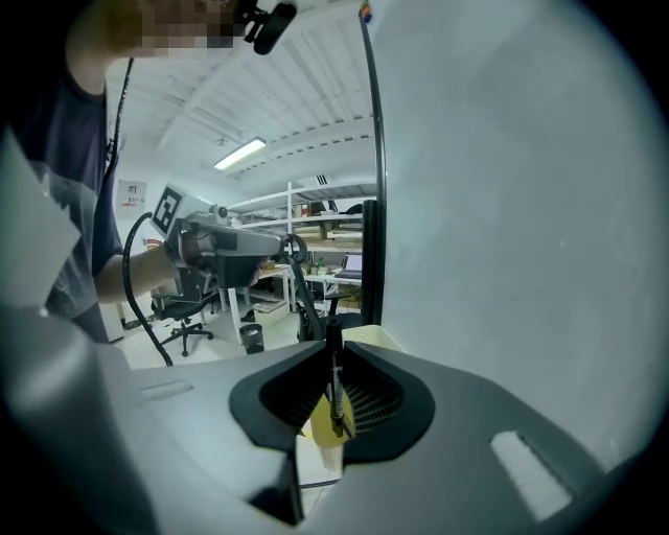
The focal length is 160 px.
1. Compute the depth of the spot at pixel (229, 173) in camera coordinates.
From where the picture was taken, the spot at pixel (229, 173) is about 272.1 cm away.
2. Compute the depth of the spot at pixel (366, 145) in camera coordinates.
From where the picture was taken, the spot at pixel (366, 145) is about 215.3 cm away.
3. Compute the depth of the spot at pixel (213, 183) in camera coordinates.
From where the picture was taken, the spot at pixel (213, 183) is about 245.4 cm away.
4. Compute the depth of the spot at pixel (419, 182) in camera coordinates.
From where the picture was taken, the spot at pixel (419, 182) is about 13.6 cm away.
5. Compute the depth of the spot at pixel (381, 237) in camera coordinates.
From where the picture was taken, the spot at pixel (381, 237) is about 20.9 cm away.
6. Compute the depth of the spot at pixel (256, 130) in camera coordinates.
From where the picture was taken, the spot at pixel (256, 130) is about 177.0 cm away.
